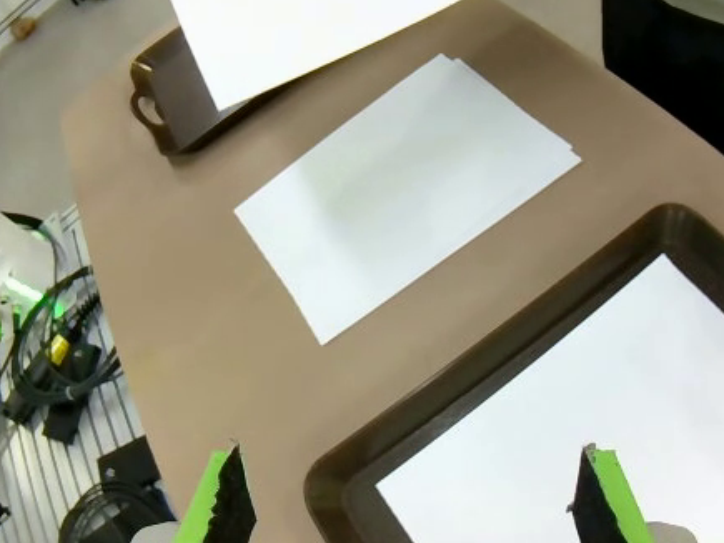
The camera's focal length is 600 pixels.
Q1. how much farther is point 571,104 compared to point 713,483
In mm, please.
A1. 210 millimetres

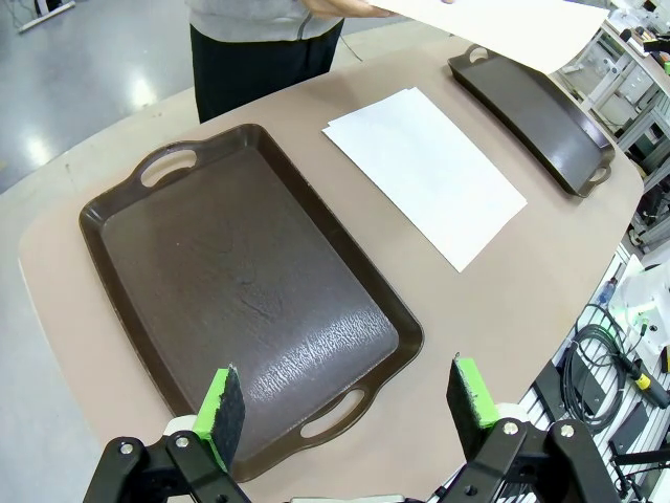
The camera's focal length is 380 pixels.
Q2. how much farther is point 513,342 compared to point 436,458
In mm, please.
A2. 81 millimetres

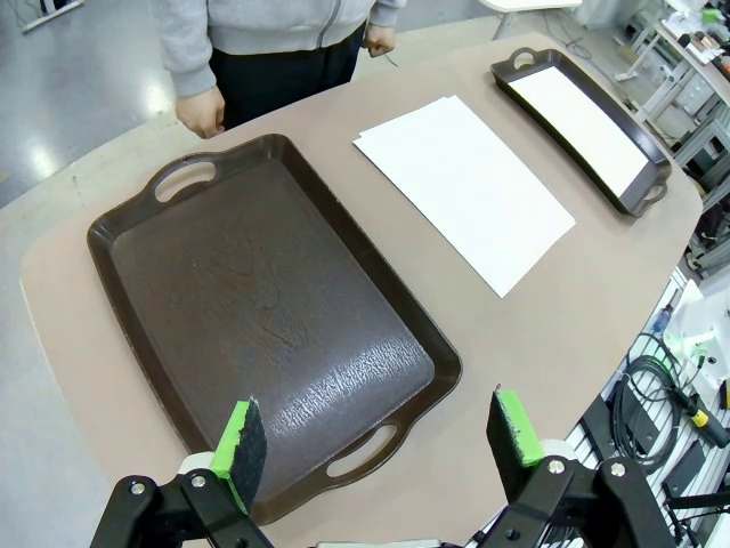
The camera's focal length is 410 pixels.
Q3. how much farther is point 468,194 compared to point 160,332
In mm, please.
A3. 158 millimetres

